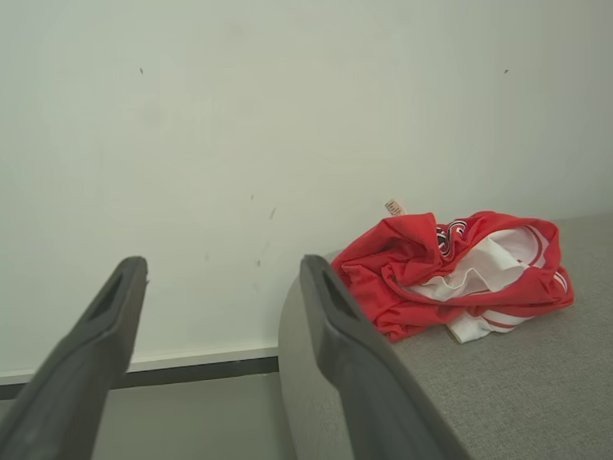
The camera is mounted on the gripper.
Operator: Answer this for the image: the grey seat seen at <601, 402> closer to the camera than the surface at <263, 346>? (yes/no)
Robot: yes
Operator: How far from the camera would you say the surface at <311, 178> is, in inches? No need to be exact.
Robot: I'd say 26 in.
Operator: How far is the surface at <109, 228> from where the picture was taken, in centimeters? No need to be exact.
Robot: Depth: 61 cm.
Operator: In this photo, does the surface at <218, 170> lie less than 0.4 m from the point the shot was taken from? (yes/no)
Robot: no
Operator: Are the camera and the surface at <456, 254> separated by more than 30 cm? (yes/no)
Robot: yes
